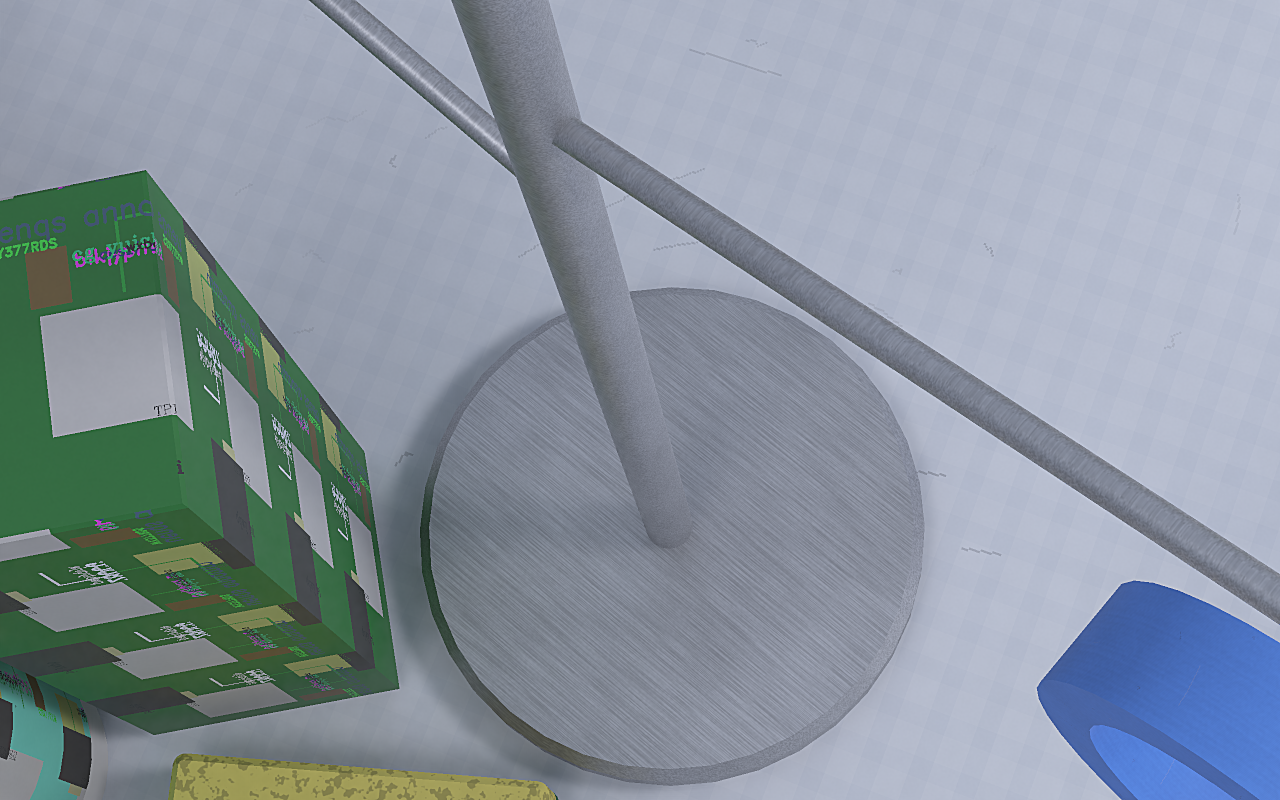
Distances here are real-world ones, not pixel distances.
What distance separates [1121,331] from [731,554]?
0.12 metres

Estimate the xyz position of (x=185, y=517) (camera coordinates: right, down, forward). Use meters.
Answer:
(-0.083, 0.022, 0.441)

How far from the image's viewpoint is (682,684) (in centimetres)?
62.3

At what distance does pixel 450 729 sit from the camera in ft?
2.10

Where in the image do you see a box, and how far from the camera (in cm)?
(170, 479), 43.6 cm

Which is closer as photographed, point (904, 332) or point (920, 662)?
point (904, 332)

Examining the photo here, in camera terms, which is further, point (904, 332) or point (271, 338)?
point (271, 338)

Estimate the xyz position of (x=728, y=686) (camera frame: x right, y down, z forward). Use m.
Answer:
(0.023, 0.074, 0.622)

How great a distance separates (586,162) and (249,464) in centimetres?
17.0

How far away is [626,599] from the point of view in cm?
63.0

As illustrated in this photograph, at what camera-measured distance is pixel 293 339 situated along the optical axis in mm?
672

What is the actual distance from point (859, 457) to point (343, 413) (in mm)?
143

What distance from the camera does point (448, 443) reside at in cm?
64.5

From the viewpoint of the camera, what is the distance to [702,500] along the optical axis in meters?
0.64

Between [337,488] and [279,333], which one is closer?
[337,488]

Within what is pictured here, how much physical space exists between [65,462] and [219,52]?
28.2cm

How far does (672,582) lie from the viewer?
630mm

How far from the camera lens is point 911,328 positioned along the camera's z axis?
658 mm
